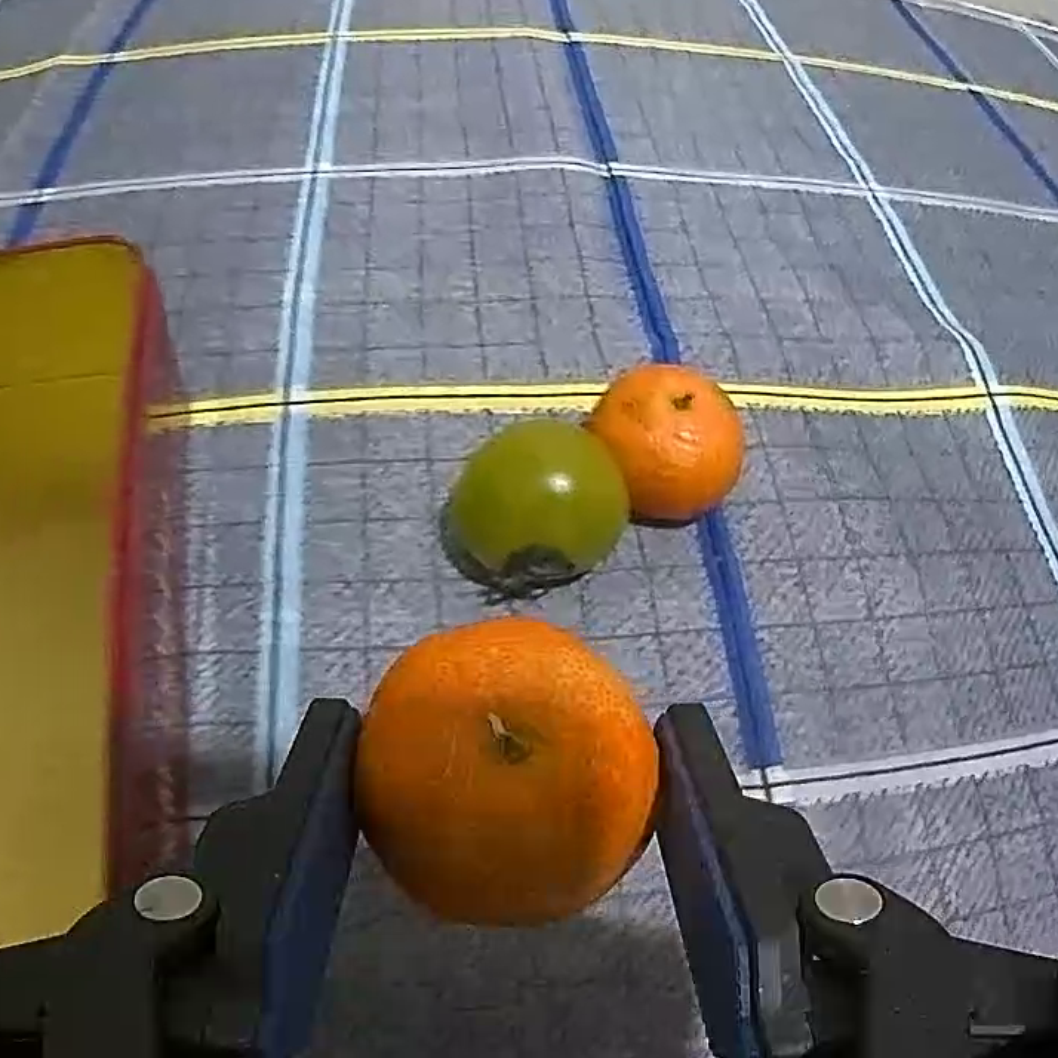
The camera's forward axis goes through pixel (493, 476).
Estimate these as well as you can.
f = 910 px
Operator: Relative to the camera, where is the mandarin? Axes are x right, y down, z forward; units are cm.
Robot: (0.1, 3.2, 9.9)
